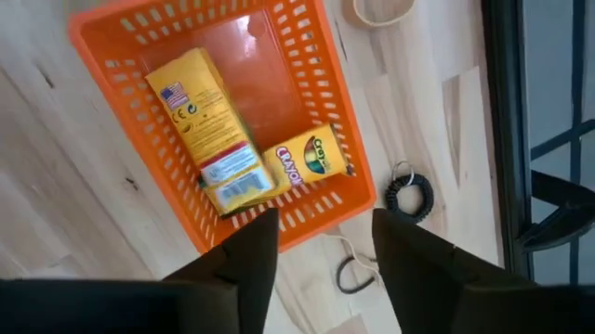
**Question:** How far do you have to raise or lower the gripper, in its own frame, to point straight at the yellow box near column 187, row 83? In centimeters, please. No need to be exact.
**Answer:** Shift 4 cm up.

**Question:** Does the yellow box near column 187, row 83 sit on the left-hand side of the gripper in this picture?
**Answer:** yes

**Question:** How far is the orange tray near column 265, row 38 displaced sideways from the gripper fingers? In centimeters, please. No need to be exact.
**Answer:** It comes to 3 cm to the left.

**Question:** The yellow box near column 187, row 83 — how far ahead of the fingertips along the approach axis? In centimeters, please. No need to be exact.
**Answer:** Something like 9 cm.

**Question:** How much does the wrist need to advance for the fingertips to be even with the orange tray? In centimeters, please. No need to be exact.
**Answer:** 12 cm more.

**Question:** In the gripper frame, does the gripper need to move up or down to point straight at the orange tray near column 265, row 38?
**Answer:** Go up.

